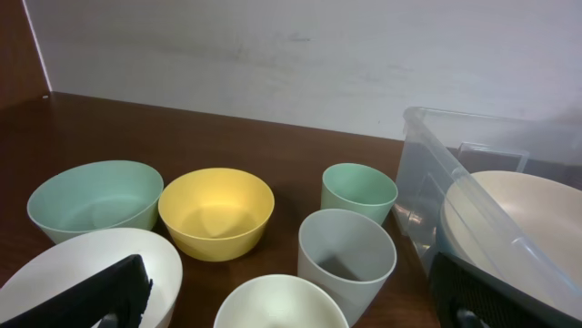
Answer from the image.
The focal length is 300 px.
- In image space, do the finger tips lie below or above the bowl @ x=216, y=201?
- Below.
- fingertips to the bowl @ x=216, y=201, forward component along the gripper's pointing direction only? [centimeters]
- 24.0 centimeters.
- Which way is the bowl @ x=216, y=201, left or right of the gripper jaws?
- Left.
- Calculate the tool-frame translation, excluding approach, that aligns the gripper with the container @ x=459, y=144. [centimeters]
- 22.1 centimeters to the right; 7.4 centimeters down.
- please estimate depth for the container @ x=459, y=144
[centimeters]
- 38.7 centimeters.
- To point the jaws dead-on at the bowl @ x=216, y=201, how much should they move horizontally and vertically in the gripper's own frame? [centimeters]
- 9.4 centimeters to the left; 13.2 centimeters down.
